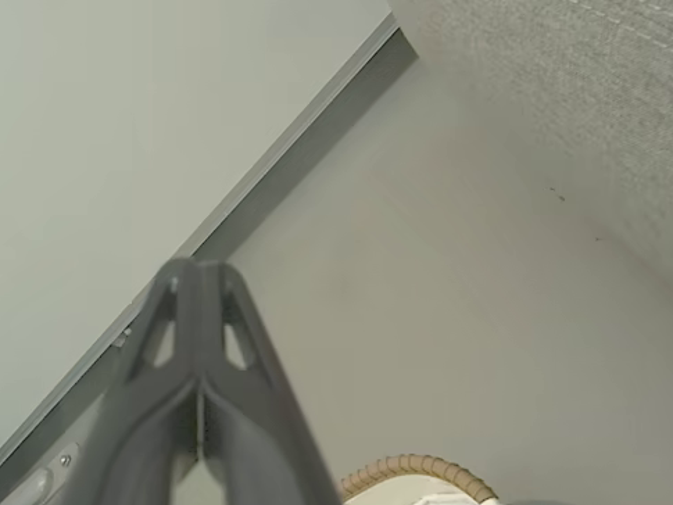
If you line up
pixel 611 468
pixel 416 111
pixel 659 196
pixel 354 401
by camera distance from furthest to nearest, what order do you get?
1. pixel 416 111
2. pixel 354 401
3. pixel 611 468
4. pixel 659 196

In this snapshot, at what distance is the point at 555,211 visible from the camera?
0.612 metres

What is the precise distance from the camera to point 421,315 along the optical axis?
65.6 centimetres

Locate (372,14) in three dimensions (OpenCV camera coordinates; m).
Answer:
(0.036, -0.248, 0.726)

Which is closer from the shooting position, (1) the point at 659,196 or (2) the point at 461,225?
(1) the point at 659,196

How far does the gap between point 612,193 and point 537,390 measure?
0.295 m

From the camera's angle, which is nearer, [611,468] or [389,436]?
[611,468]

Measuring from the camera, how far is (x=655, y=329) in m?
0.527

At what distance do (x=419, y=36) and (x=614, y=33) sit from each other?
0.163 metres

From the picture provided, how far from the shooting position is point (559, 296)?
0.581 meters

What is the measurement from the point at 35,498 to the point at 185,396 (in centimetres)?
85.2

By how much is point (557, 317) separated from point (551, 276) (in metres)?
0.034

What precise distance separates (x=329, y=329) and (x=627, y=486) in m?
0.302

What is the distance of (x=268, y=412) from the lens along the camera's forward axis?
7.7 centimetres

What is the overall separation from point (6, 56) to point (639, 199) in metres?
0.556

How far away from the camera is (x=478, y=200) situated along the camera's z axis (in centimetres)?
66.7

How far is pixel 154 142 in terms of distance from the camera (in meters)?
0.716

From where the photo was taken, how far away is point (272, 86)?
730mm

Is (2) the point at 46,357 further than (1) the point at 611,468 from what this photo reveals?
Yes

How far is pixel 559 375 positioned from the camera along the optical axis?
55.4 cm

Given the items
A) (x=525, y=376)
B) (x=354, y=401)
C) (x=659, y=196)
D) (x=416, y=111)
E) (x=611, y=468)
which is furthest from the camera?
(x=416, y=111)

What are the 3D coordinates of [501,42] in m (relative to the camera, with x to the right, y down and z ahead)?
(0.066, -0.087, 0.298)

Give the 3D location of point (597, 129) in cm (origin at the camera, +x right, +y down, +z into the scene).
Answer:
(9.0, -4.4, 26.7)
